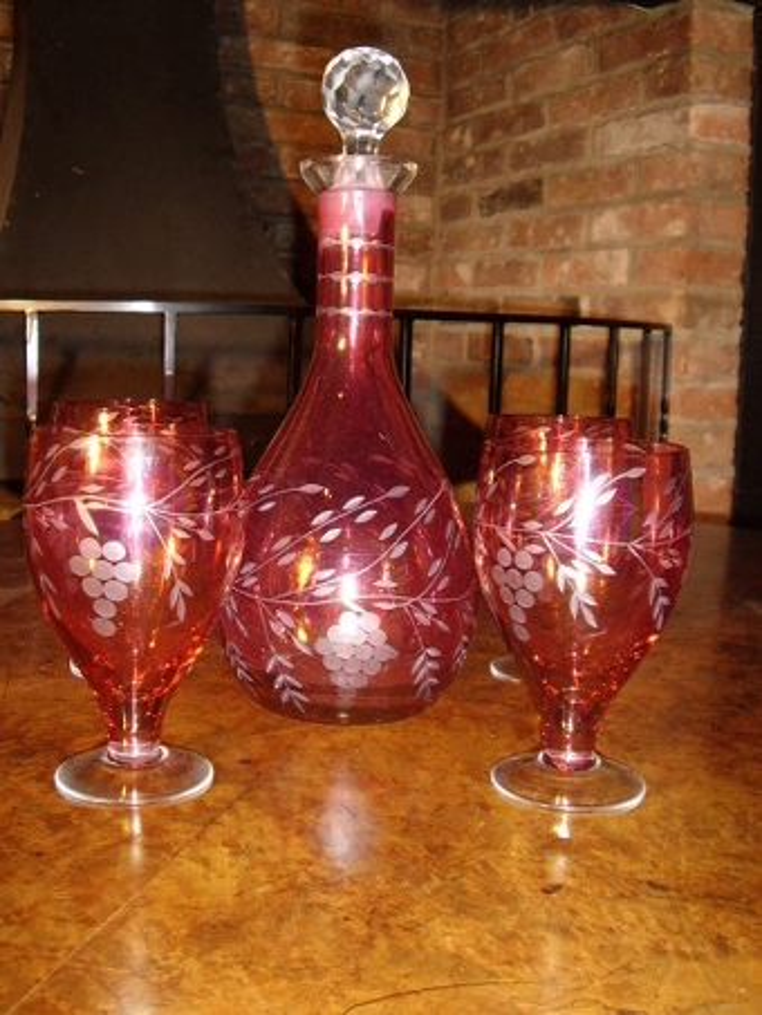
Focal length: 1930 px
- Compute the depth of the goblet foot at column 133, row 780 in camera coordinates.
- 699 mm
- Estimate the distance from the camera to the faceted glass stopper at column 364, row 97.
- 785 mm
- What's the z-distance of the cranberry glass goblet at column 579, row 597 from the camera?
- 689 mm
- How far off is the cranberry glass decanter at column 350, row 471 from whoever took this picture?
- 770 mm
- What's the range from the camera to the spot at pixel column 485, row 868?
- 645 mm
- does the spot at pixel column 731, row 745 exceed 480 mm in distance from the camera
(yes/no)
- yes
- Let me know the depth of the spot at pixel column 617, row 868.
- 648 mm
- For this image, is the spot at pixel column 142, row 498 less than 400 mm away from the camera? (yes/no)
- no
